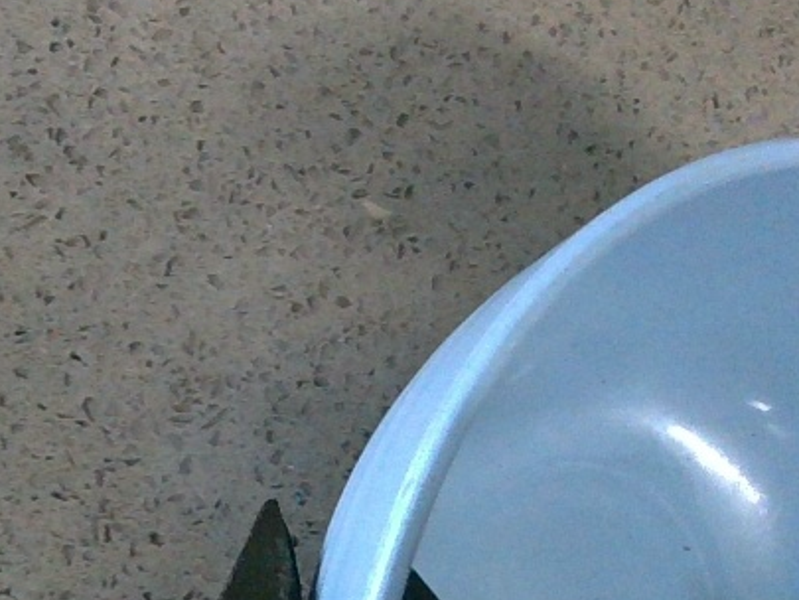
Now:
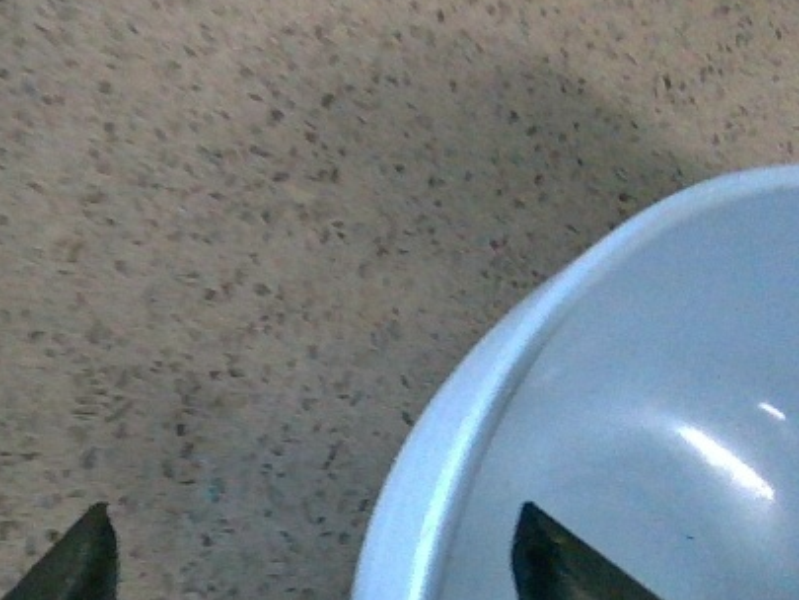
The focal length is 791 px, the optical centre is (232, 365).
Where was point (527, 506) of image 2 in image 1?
on the gripper
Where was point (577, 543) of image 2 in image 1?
on the gripper
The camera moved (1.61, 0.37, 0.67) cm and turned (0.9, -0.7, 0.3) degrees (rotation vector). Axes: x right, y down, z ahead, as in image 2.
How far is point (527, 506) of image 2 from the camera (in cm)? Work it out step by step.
Same point in image 1: it moves with the camera, so can't triangulate
Estimated depth ≈ 9.6 cm
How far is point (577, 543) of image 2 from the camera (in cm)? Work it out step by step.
Same point in image 1: it moves with the camera, so can't triangulate
Estimated depth ≈ 8.9 cm
